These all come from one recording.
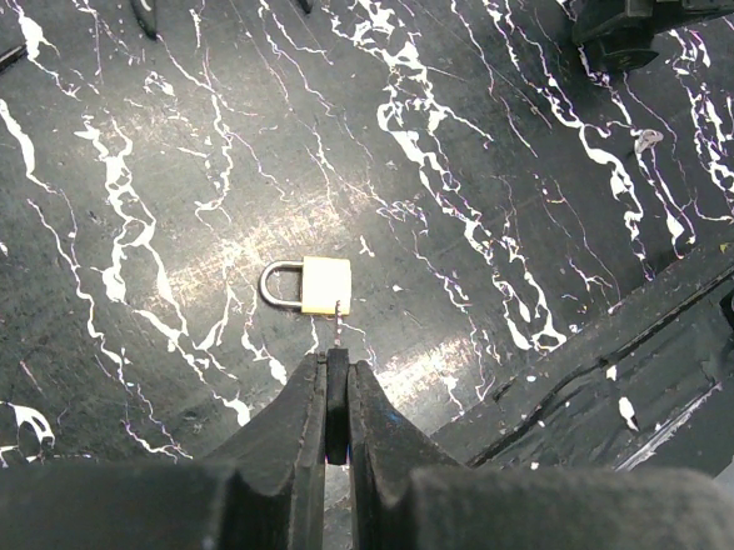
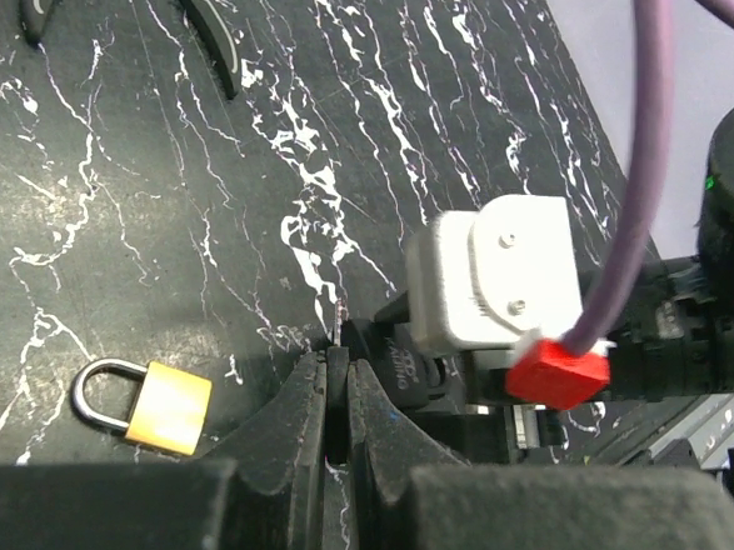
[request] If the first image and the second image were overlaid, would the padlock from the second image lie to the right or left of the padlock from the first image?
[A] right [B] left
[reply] B
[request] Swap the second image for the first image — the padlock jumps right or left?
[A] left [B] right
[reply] B
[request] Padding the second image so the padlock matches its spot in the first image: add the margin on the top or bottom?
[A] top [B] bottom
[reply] B
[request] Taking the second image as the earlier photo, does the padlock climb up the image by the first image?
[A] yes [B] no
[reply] A
